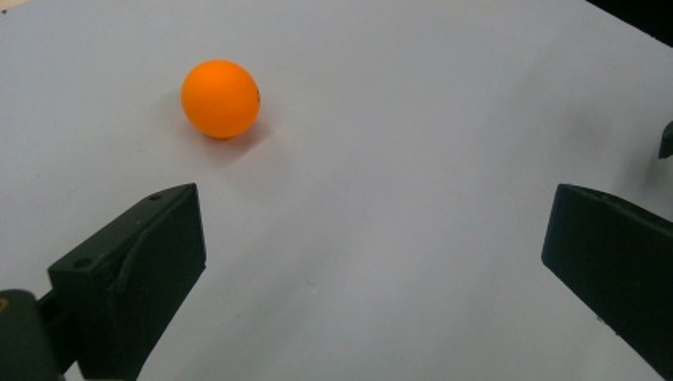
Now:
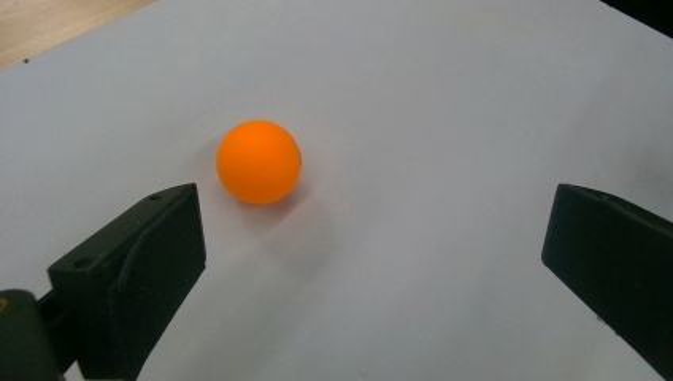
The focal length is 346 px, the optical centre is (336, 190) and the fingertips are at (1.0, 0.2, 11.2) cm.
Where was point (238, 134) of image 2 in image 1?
[201, 72]
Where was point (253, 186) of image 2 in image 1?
[214, 118]
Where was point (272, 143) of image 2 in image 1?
[232, 81]
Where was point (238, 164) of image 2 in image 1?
[202, 99]
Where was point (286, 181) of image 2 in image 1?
[247, 117]
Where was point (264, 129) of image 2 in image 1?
[225, 68]
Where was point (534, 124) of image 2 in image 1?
[484, 85]
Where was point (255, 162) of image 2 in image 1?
[216, 95]
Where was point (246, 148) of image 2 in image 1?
[209, 85]
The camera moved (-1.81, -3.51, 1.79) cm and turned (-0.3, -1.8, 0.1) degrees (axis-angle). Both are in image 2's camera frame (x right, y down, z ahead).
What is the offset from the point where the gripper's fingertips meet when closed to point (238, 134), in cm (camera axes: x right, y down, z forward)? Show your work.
Match in image 1: (201, 72)
Lens distortion: small
With the camera's turn undone = (201, 72) rotated by (0.3, 1.8, -0.1) degrees = (213, 72)
Disparity in y = 72 - 134 = -62 px
Pixels from centre = 72 - 190 = -118 px
Depth = (focal length * move down - pixels from centre * move ahead) / disparity = (346 * (-3.51) - (-118) * 1.79) / (-62) = (-1214.46 - (-211.22)) / (-62) = -1003.24 / (-62) = 16.2 cm
Right of the camera = (x - centre x) * depth / focal length = (238 - 336) * 16.2 / 346 = -4.6 cm
Down from the camera = (y - centre y) * depth / focal length = (134 - 190) * 16.2 / 346 = -2.6 cm
From the fingertips = (right, down, depth) - fingertips = (-4.6, -2.6, 16.2) - (1.0, 0.2, 11.2) = (-5.6, -2.8, 5.0) cm
Between the fingers? no
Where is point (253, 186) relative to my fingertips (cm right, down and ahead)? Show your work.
Match in image 1: (214, 118)
Lens distortion: small
With the camera's turn undone = (214, 118) rotated by (0.3, 1.8, -0.1) degrees = (226, 117)
Disparity in y = 117 - 186 = -69 px
Pixels from centre = 117 - 190 = -73 px
Depth = (focal length * move down - pixels from centre * move ahead) / disparity = (346 * (-3.51) - (-73) * 1.79) / (-69) = (-1214.46 - (-130.67)) / (-69) = -1083.79 / (-69) = 15.7 cm
Right of the camera = (x - centre x) * depth / focal length = (253 - 336) * 15.7 / 346 = -3.8 cm
Down from the camera = (y - centre y) * depth / focal length = (186 - 190) * 15.7 / 346 = -0.2 cm
From the fingertips = (right, down, depth) - fingertips = (-3.8, -0.2, 15.7) - (1.0, 0.2, 11.2) = (-4.8, -0.4, 4.5) cm
Between the fingers? no
